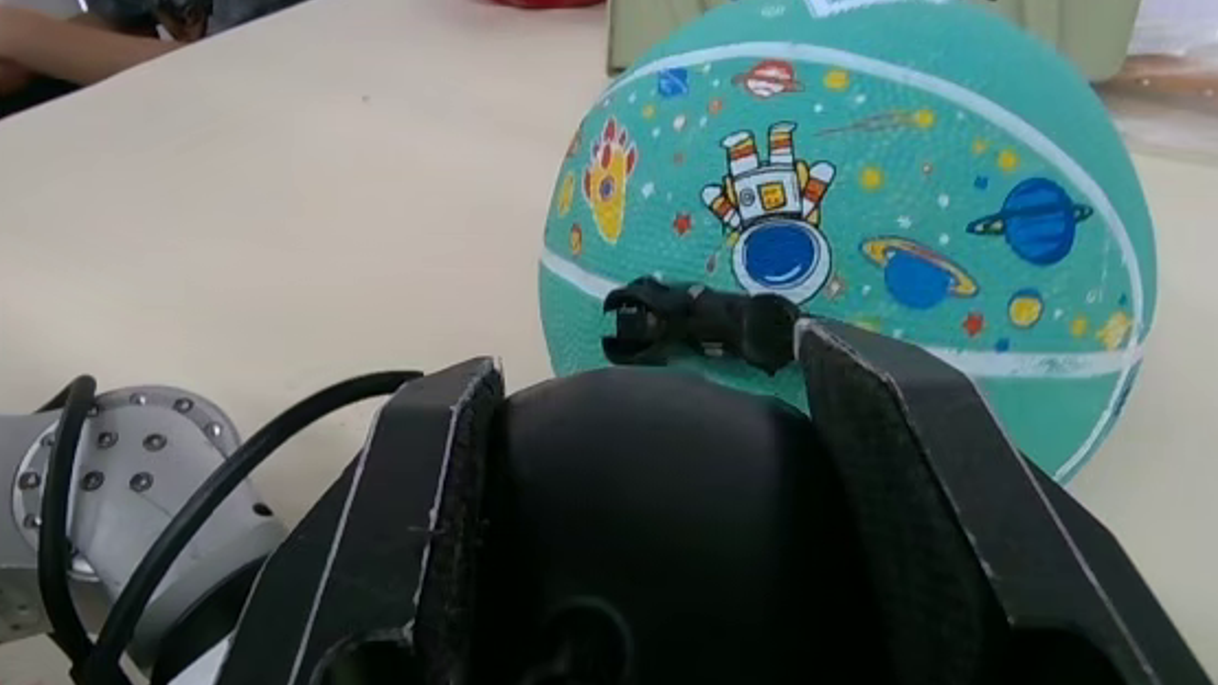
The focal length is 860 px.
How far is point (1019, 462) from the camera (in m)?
0.063
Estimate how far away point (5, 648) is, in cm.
28.5
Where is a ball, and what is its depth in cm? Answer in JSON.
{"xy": [859, 148], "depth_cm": 20.0}
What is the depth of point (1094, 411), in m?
0.211
